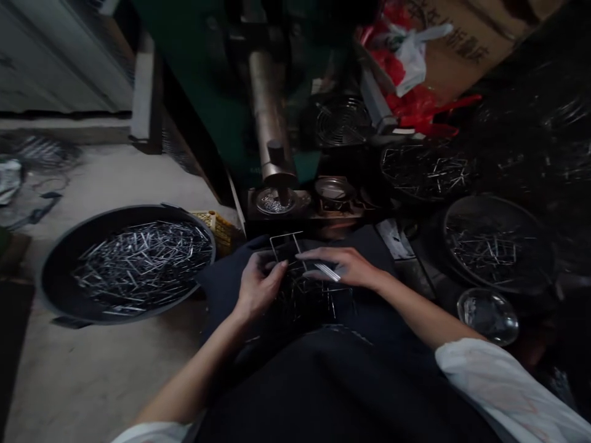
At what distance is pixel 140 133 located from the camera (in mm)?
299

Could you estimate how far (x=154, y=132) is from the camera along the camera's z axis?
31.5 centimetres

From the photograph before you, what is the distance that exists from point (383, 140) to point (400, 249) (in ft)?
1.933

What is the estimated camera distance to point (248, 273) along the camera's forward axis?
0.322 metres

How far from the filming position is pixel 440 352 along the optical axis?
274mm

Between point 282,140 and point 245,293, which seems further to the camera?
point 245,293

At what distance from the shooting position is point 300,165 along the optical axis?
2.277 feet

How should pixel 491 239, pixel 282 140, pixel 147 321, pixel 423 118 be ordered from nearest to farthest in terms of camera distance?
pixel 282 140 → pixel 491 239 → pixel 423 118 → pixel 147 321

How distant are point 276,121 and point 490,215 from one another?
0.851 m

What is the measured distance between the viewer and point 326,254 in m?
0.317

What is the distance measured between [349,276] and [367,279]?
1.16 inches

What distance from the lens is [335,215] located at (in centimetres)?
83.9

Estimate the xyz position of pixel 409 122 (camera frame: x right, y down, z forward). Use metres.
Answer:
(0.409, -0.471, 0.656)

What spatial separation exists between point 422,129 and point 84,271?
132.1cm

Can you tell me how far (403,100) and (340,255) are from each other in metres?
0.763

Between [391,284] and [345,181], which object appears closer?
[391,284]

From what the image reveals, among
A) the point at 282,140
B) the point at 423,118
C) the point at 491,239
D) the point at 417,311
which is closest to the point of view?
the point at 282,140

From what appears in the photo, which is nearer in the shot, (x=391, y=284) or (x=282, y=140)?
(x=282, y=140)

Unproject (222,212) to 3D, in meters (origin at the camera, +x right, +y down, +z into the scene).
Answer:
(-0.397, -0.061, 1.101)

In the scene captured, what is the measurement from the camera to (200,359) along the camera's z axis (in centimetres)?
28.0

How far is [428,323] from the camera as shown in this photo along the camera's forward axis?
286 mm

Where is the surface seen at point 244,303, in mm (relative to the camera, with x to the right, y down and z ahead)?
(-76, 163, 298)

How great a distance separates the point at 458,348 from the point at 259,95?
545 mm
